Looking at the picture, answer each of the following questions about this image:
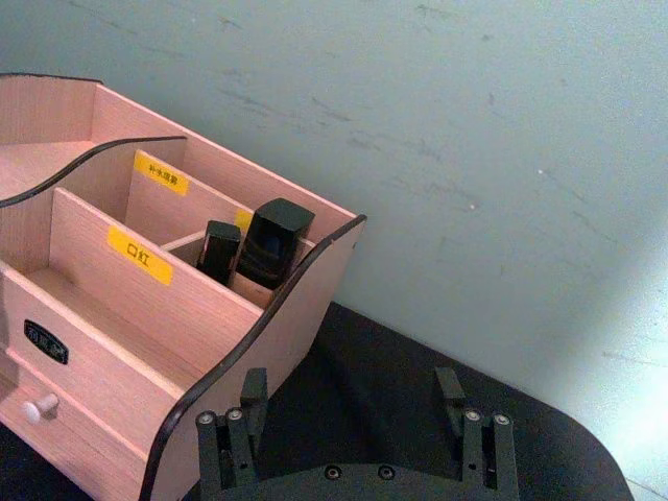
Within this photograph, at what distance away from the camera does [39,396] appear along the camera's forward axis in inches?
8.86

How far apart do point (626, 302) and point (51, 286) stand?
46.4cm

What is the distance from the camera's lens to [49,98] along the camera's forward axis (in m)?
0.33

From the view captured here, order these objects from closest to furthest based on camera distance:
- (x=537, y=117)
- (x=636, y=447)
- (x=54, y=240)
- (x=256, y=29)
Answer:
(x=54, y=240) → (x=537, y=117) → (x=256, y=29) → (x=636, y=447)

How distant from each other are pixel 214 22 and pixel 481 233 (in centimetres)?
32.2

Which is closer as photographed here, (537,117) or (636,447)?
(537,117)

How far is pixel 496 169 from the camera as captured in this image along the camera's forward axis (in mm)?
362

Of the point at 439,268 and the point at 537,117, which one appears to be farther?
the point at 439,268

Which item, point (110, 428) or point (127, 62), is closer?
point (110, 428)

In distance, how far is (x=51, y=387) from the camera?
207mm

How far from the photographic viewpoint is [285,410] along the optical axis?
29.6 centimetres

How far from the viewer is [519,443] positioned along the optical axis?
36.5 cm

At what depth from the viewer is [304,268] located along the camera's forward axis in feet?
0.73

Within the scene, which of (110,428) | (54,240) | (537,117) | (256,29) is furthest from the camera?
(256,29)

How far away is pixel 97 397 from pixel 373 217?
28.4 cm

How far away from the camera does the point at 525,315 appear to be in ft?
1.32

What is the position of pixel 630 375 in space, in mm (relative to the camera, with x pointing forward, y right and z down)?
(395, 290, 121)

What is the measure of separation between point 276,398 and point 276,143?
0.797 feet

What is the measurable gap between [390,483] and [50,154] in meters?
0.36

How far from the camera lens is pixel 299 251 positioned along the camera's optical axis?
0.25 meters

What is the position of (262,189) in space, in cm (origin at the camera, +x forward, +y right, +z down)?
(32.3, -5.4, -4.8)

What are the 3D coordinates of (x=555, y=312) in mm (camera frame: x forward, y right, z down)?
(393, 216, 60)

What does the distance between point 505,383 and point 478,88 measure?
11.74 inches
